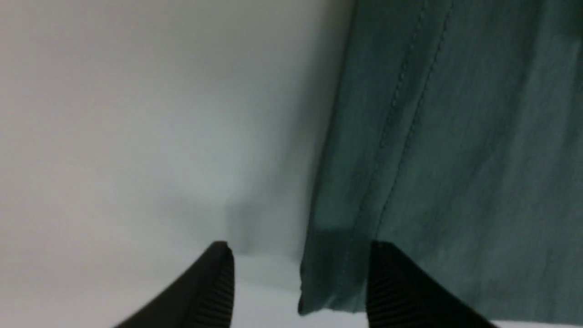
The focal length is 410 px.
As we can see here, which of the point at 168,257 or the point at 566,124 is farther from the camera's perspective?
the point at 168,257

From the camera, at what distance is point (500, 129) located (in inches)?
4.16

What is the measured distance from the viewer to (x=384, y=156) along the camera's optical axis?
0.109 meters

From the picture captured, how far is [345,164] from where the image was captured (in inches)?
4.29

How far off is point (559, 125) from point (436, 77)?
35mm

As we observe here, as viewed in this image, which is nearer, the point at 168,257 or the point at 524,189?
the point at 524,189

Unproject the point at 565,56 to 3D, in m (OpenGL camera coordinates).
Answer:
(0.065, 0.027, -0.099)

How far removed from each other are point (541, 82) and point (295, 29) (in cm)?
6.1

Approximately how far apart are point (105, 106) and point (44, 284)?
0.072 m

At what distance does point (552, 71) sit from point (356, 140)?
1.93 inches

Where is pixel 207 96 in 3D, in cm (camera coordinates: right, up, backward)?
(-2.3, 1.9, -10.8)

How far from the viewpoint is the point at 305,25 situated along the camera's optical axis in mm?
99

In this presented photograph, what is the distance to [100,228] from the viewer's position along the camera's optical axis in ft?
0.424

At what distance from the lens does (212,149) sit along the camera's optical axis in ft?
0.379

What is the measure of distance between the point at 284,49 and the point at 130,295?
0.324ft

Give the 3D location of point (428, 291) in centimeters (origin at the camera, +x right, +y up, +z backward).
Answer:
(2.8, -2.6, -8.7)

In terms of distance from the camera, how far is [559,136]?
0.348ft

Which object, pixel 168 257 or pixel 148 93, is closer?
pixel 148 93

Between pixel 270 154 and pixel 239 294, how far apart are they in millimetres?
55

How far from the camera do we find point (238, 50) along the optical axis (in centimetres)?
10.3

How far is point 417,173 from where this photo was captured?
110mm
